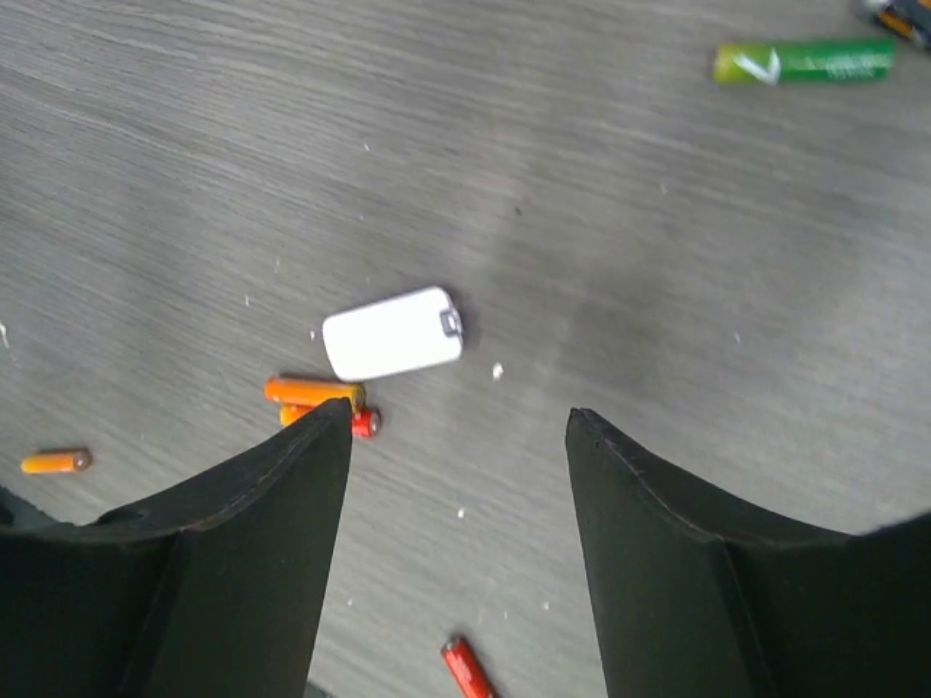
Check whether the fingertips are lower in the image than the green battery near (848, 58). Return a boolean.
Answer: True
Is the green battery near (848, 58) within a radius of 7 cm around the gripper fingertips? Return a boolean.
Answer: False
